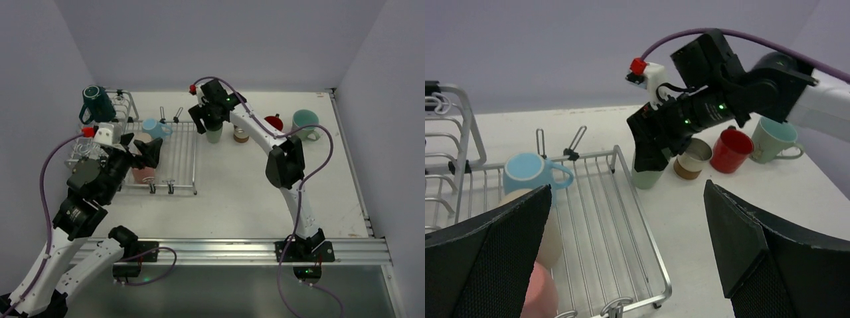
**closer to camera: the light blue mug at (531, 174) or the brown-and-metal cup at (693, 159)?**
light blue mug

**Figure out whether the red mug at (732, 150) or the beige cup at (548, 238) is nearer the camera.**
beige cup

**Less than 0.3 metres from the camera: is that where pixel (485, 182) is? Reply YES or NO.**
NO

